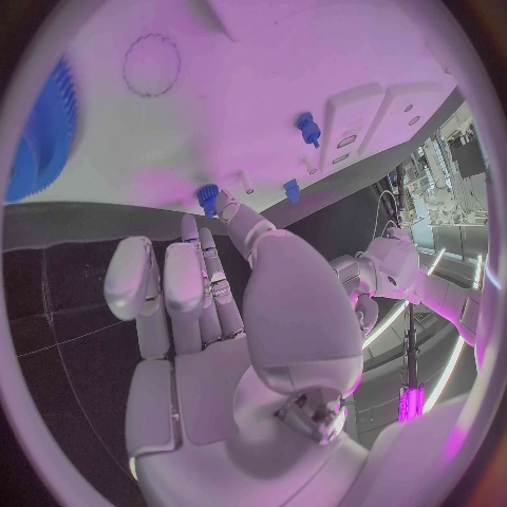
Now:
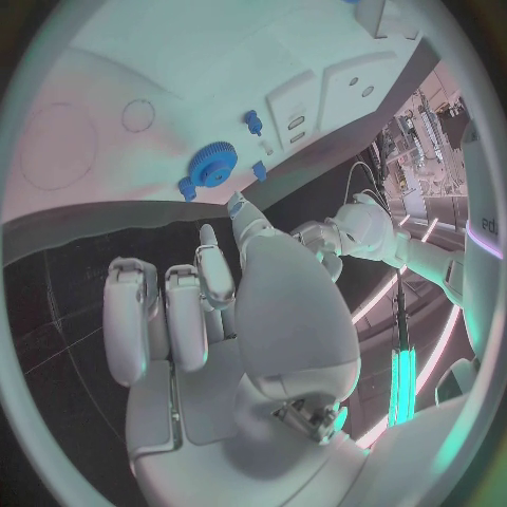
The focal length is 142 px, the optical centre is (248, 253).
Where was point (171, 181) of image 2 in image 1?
[190, 187]
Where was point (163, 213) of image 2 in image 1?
[174, 225]
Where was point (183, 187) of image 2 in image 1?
[203, 197]
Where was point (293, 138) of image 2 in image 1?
[336, 159]
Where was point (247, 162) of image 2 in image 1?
[282, 177]
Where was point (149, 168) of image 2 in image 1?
[161, 163]
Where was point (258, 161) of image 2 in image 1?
[292, 178]
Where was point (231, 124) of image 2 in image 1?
[282, 125]
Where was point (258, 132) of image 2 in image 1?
[315, 142]
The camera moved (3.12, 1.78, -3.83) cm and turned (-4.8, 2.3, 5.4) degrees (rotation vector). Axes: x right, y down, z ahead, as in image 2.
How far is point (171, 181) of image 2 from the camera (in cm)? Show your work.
Match in image 1: (190, 187)
Lens distortion: too large to triangulate
Estimated depth: about 15.1 cm
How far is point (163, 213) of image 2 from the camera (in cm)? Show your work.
Match in image 1: (174, 225)
Lens distortion: too large to triangulate
Estimated depth: about 21.5 cm
